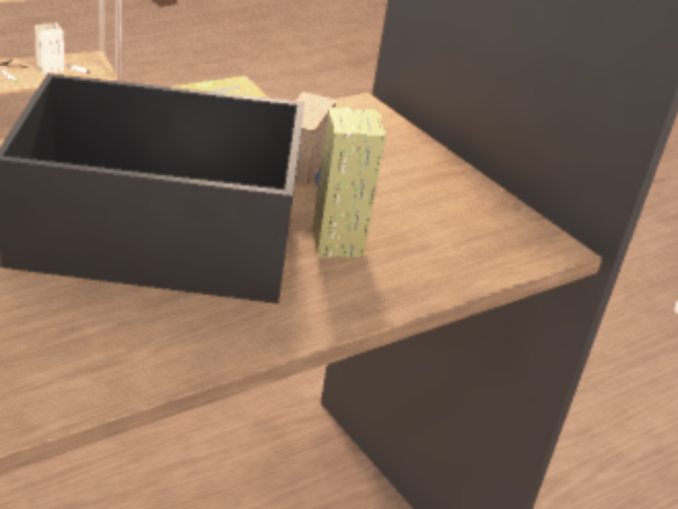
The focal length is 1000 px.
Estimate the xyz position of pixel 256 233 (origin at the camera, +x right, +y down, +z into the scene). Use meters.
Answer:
(-0.105, -0.026, 1.272)

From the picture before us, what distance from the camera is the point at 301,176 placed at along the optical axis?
5.206ft

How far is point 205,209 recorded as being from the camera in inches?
49.33

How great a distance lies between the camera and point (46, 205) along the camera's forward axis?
49.45 inches

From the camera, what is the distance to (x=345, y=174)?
1.363m

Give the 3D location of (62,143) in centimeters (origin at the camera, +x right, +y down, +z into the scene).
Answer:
(-41.8, -17.0, 148.8)

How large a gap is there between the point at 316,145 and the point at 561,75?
0.376 metres

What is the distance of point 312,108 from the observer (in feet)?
5.247

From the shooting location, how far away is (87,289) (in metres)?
1.303

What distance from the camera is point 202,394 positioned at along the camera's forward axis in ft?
3.882

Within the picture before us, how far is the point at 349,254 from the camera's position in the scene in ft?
4.729

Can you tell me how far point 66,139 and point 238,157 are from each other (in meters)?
0.262
